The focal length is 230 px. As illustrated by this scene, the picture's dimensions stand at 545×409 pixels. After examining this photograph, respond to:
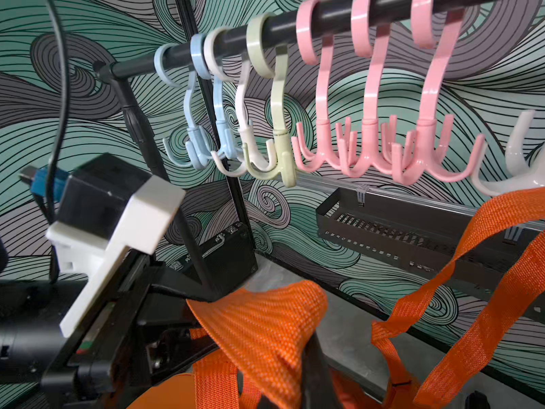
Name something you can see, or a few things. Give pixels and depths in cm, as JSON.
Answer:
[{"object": "pastel hooks", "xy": [370, 127], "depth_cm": 16.3}]

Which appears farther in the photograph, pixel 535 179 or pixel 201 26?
pixel 201 26

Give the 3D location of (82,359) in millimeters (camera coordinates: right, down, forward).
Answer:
(-99, 76, 133)

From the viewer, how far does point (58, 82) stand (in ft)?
1.861

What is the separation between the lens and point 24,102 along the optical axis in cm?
53.7

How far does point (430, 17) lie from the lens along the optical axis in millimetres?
112

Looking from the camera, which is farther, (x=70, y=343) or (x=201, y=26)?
(x=201, y=26)

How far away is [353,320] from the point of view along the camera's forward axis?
685 mm

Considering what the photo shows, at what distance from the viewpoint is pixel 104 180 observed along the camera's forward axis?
12.3cm

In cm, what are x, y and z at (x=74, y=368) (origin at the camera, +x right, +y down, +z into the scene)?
(-10.2, 7.9, 13.1)

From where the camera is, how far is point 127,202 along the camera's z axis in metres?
0.124

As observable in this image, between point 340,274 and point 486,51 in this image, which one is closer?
point 486,51

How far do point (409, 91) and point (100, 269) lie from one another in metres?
0.507

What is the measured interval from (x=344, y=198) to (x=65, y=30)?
2.388 feet

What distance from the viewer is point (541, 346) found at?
1.400ft

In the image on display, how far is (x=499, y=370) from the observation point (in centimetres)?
50.7

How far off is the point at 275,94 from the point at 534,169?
0.642 ft

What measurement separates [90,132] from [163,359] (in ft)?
2.147
